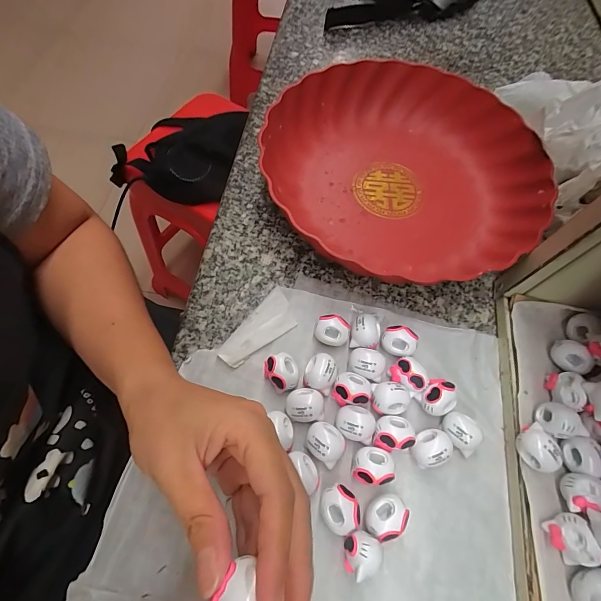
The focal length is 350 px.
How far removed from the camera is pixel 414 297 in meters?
0.286

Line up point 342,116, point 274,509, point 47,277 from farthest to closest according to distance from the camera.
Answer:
1. point 342,116
2. point 47,277
3. point 274,509

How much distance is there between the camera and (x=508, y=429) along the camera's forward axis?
238 mm

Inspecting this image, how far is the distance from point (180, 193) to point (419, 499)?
23.98 inches

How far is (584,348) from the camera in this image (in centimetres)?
23.3

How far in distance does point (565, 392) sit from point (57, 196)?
39.5 centimetres

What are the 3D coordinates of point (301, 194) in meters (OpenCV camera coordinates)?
(0.001, -0.100, 0.325)

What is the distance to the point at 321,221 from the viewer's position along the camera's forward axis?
312 millimetres

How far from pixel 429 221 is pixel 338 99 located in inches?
6.12

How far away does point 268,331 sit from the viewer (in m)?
0.256

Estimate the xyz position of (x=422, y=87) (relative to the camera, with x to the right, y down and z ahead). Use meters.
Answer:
(0.124, -0.217, 0.353)

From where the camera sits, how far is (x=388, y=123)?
373mm

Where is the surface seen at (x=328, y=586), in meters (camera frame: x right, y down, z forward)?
(0.016, 0.164, 0.198)

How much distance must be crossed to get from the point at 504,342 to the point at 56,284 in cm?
33.6

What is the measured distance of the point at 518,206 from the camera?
305 millimetres

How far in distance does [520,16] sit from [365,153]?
0.389 meters

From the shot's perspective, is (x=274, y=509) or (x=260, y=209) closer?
(x=274, y=509)

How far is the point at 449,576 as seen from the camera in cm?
20.3

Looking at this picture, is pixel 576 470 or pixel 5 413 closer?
pixel 5 413

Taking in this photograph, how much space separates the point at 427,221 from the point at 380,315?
11.6 centimetres

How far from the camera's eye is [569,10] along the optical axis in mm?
514

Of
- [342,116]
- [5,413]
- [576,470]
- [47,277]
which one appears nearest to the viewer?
[5,413]
